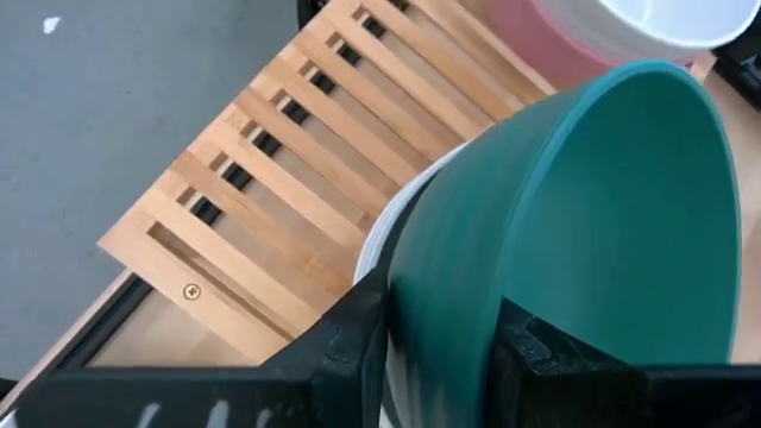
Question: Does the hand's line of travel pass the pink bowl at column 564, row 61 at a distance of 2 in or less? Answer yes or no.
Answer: no

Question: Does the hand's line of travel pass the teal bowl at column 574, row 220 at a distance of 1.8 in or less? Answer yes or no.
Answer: no

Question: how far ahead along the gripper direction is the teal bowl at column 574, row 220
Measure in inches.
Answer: 2.1 in

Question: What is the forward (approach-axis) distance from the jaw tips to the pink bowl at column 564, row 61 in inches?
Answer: 5.3 in

